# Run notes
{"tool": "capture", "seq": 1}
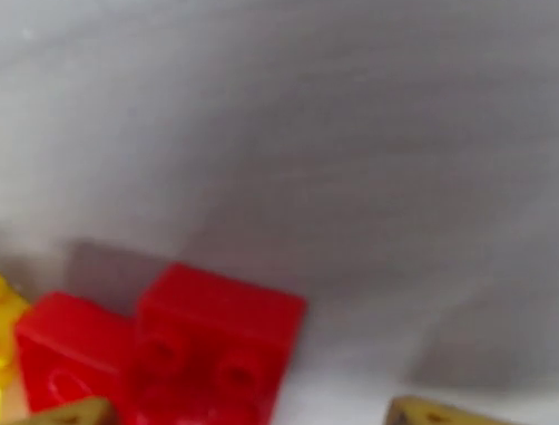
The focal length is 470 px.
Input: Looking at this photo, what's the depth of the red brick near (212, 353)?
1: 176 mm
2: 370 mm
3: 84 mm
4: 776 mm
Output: 3
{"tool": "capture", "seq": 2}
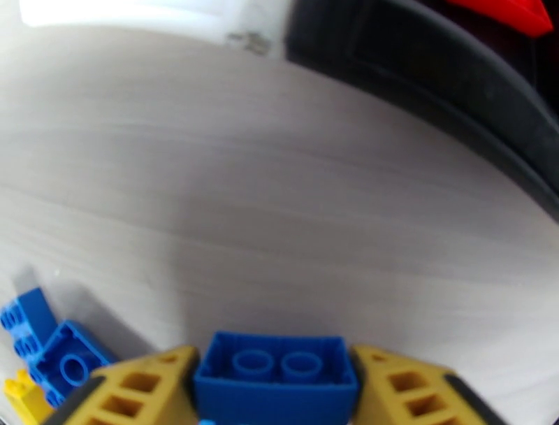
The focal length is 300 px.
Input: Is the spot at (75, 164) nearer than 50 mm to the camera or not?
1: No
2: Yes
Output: 1
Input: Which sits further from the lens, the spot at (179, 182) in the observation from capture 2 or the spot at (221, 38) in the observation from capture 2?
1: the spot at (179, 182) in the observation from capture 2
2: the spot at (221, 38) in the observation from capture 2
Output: 1
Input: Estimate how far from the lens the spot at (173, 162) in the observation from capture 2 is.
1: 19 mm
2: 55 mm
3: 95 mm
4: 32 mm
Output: 3
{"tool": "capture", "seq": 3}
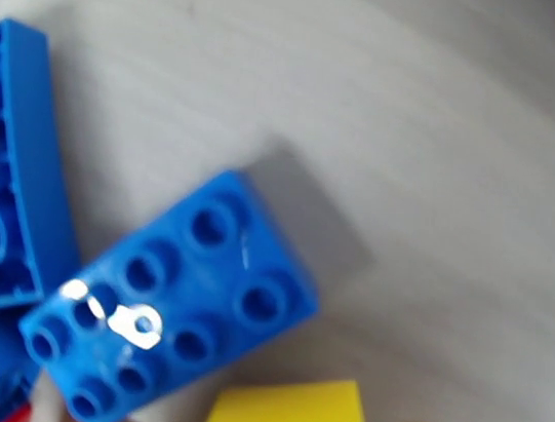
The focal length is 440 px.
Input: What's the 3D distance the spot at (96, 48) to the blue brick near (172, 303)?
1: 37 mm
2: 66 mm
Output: 2
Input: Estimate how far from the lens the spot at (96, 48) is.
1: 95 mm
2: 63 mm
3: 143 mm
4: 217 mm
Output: 1
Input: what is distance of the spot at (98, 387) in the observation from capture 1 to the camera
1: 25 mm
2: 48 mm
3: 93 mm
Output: 3
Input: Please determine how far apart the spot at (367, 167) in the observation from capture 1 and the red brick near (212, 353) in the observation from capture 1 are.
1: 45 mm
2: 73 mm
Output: 1
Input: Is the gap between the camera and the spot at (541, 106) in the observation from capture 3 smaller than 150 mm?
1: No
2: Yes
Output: 2
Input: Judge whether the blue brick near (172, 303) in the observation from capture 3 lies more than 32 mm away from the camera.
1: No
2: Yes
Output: 2
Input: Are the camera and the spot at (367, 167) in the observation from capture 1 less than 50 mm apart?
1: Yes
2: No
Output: 2
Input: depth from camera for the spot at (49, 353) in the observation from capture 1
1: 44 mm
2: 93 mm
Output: 2
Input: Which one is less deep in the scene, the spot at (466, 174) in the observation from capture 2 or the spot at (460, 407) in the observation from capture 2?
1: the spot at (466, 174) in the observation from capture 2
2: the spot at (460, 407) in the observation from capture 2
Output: 2
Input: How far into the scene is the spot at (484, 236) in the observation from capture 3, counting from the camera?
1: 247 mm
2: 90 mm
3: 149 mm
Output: 2
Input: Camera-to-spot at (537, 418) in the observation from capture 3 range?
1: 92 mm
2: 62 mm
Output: 1
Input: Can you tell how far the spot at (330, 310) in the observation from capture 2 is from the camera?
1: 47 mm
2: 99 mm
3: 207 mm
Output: 2
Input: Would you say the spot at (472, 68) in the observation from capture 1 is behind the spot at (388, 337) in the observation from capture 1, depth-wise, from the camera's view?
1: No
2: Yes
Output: 1
